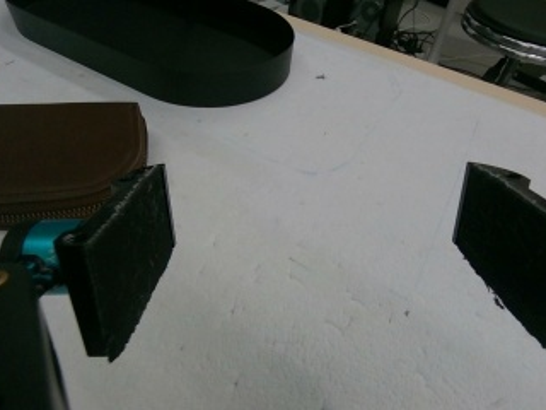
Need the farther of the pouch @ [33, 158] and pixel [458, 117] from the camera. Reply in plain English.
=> Of the pouch @ [33, 158] and pixel [458, 117], the more distant from the viewpoint is pixel [458, 117].
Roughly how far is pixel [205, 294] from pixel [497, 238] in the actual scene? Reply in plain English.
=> The estimated distance from pixel [497, 238] to pixel [205, 294] is 133 mm.
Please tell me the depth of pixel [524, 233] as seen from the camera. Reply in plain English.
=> In this image, the depth of pixel [524, 233] is roughly 80 mm.
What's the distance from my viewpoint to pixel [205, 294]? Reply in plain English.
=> Relative to the camera, pixel [205, 294] sits at a depth of 183 mm.
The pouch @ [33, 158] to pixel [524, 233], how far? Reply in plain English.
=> The actual distance between the pouch @ [33, 158] and pixel [524, 233] is close to 219 mm.
